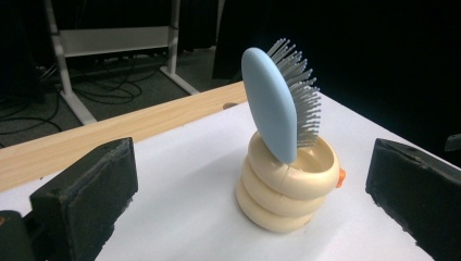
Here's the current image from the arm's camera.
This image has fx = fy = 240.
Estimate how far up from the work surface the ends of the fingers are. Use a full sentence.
To bring its tips level with the work surface, the hand must descend 17.8 cm.
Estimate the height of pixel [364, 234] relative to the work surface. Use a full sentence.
Relative to the work surface, the height of pixel [364, 234] is 0.0 cm.
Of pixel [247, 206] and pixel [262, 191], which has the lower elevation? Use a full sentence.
Of pixel [247, 206] and pixel [262, 191], pixel [247, 206] is lower.
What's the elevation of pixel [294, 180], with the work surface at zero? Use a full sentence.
Relative to the work surface, the height of pixel [294, 180] is 9.1 cm.
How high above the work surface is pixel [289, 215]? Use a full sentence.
Pixel [289, 215] is 4.2 cm above the work surface.
